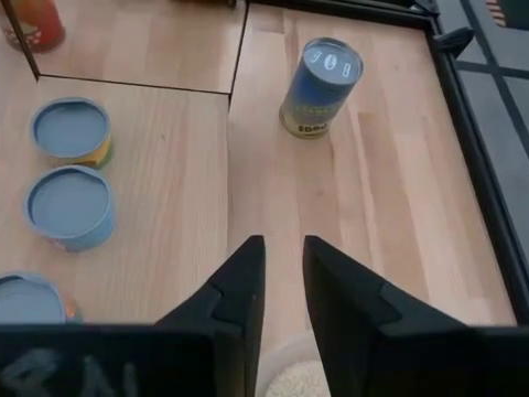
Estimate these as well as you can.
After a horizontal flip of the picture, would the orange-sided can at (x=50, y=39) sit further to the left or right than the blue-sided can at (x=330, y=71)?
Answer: right
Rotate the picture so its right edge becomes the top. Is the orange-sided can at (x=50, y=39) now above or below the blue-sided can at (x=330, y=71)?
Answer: below
